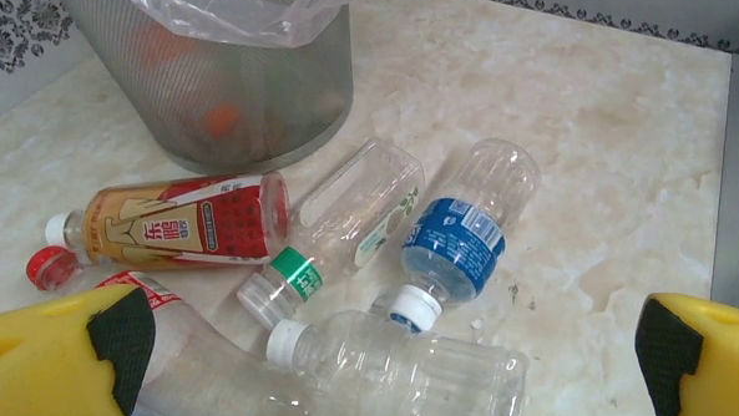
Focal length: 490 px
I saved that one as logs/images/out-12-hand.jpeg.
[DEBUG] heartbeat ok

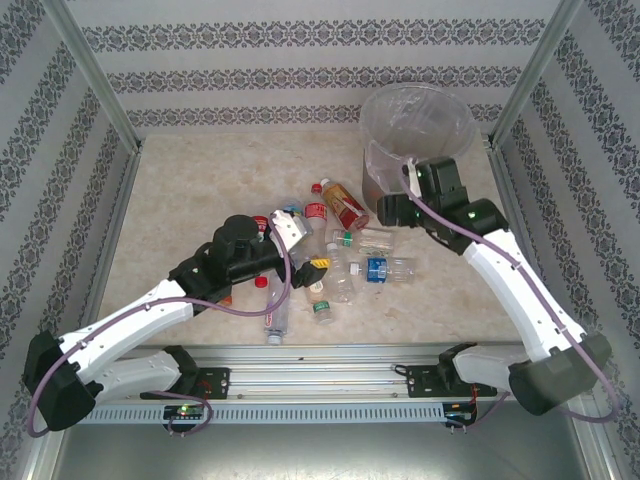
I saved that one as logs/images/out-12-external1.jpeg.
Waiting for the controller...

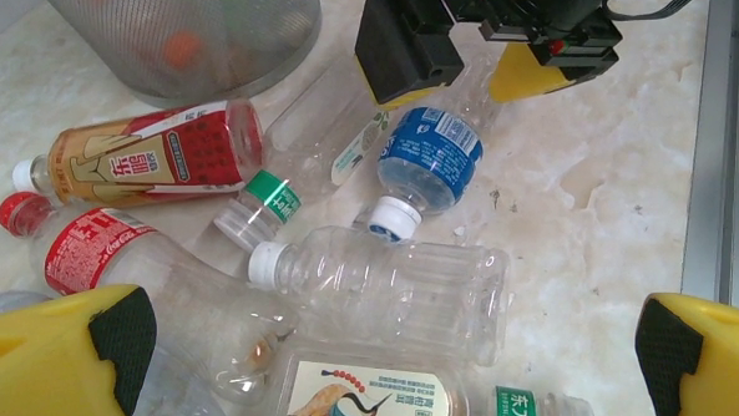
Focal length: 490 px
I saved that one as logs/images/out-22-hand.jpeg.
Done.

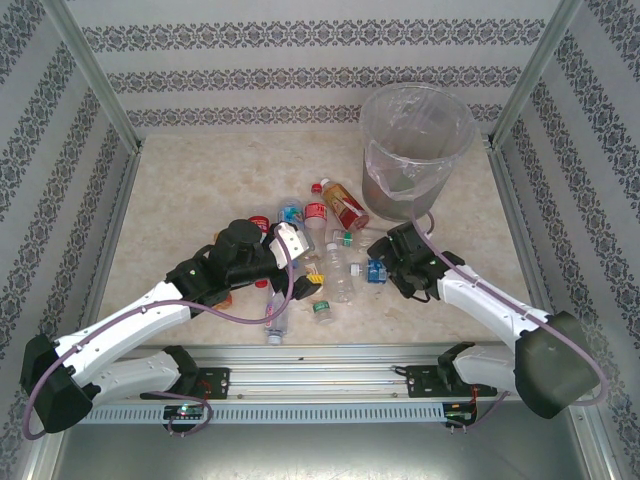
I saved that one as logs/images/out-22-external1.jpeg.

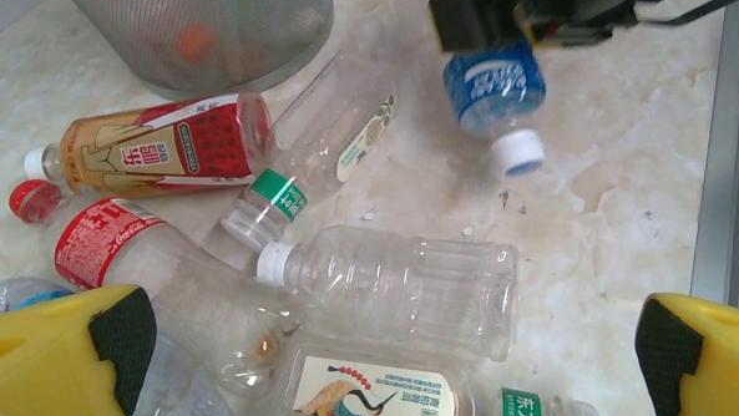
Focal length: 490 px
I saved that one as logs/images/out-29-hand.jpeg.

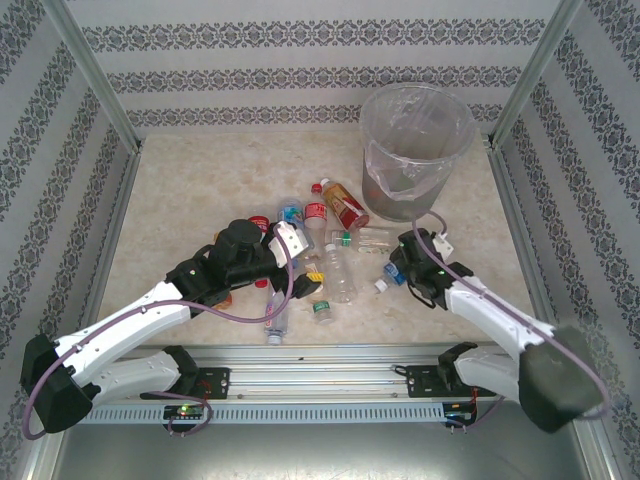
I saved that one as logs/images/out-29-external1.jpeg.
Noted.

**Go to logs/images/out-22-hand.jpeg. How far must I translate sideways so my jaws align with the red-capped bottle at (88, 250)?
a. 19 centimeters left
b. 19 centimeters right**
a.

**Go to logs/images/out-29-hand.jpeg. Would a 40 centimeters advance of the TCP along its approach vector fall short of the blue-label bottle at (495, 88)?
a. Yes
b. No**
b.

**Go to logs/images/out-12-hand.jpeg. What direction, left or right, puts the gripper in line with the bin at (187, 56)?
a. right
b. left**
b.

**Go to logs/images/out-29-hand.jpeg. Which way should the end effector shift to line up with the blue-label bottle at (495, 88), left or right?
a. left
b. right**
b.

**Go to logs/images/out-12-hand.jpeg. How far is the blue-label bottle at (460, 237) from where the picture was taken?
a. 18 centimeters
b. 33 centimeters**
b.

